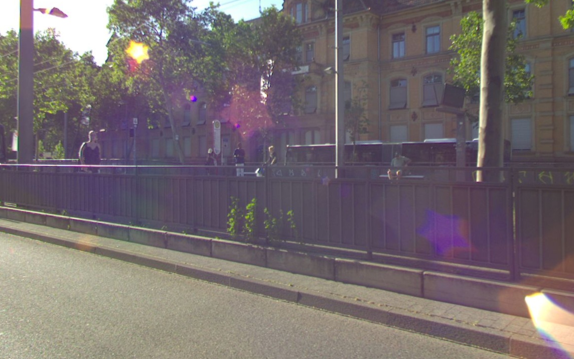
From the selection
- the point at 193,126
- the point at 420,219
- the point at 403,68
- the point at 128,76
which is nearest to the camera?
the point at 420,219

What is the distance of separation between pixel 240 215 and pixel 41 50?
3680 centimetres

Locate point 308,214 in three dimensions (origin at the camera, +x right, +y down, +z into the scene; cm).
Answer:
(24, 37, 567)

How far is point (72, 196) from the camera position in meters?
9.22

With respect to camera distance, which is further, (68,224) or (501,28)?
(68,224)

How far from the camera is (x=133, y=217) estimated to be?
7934mm

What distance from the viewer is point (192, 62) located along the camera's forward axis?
38.4 m

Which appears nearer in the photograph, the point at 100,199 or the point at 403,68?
the point at 100,199

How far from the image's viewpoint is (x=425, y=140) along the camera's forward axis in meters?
34.8

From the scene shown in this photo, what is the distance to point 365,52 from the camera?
4373cm

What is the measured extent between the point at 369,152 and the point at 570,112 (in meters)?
14.3

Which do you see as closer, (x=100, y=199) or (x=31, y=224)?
(x=100, y=199)

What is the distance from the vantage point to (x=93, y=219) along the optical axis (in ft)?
28.8

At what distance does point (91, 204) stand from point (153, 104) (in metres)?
41.0

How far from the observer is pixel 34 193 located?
10.5m

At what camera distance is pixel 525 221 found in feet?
13.7

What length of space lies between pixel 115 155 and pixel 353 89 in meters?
41.1

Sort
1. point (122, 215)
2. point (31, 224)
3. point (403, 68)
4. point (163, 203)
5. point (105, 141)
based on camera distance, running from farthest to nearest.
point (105, 141), point (403, 68), point (31, 224), point (122, 215), point (163, 203)

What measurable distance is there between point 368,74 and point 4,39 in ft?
96.0

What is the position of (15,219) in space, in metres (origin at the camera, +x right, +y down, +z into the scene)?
(-5.80, 0.82, 10.70)

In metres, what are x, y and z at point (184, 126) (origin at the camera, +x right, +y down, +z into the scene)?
(-13.09, -6.51, 63.23)

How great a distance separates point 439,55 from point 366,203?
39298mm

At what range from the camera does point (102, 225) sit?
8.40 metres
